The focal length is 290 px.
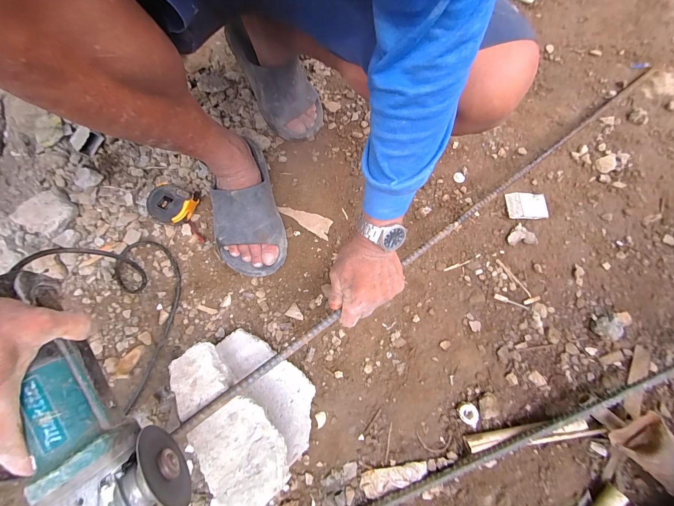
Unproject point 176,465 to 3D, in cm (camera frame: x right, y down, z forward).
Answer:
(-15.8, 21.0, 28.2)

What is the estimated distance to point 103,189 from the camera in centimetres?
54.4

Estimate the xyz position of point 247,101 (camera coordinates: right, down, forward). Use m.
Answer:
(-0.192, -0.326, 0.616)

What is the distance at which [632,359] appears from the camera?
1.470 ft

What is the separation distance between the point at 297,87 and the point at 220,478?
627 millimetres

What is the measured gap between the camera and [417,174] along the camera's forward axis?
0.31 meters

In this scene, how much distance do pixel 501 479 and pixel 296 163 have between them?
61.3cm

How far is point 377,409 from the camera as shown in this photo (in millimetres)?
422

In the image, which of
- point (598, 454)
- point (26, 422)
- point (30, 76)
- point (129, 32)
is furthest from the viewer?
point (598, 454)

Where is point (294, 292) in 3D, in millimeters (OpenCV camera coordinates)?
(-74, 69, 494)

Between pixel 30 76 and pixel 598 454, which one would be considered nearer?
pixel 30 76

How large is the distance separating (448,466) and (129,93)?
560 millimetres

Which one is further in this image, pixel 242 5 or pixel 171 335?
pixel 171 335

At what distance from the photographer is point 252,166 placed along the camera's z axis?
1.571ft

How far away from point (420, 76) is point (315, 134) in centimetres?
37.4

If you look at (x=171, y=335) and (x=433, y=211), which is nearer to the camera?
(x=171, y=335)

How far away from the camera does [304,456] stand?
0.41 meters

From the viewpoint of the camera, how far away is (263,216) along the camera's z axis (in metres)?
0.47

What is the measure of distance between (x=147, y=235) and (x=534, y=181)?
2.449ft

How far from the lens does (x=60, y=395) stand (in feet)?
0.84

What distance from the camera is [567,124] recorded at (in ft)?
1.99

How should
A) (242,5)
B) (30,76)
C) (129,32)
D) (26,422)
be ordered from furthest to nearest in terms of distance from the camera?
(242,5) > (26,422) > (129,32) > (30,76)

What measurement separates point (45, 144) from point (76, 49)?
1.938 feet
